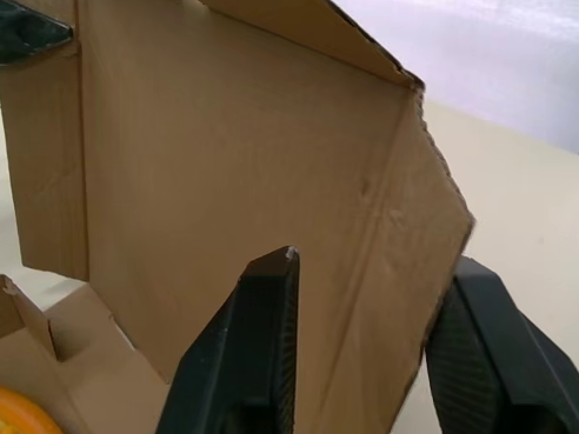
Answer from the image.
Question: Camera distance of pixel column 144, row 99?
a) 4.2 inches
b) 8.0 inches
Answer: b

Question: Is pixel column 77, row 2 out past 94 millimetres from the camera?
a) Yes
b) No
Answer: a

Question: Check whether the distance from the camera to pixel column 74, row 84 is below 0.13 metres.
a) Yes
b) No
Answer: b

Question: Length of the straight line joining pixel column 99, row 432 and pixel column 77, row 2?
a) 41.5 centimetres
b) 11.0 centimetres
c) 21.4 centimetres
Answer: c

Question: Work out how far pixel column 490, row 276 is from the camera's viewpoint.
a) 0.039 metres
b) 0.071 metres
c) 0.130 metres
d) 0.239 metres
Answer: b

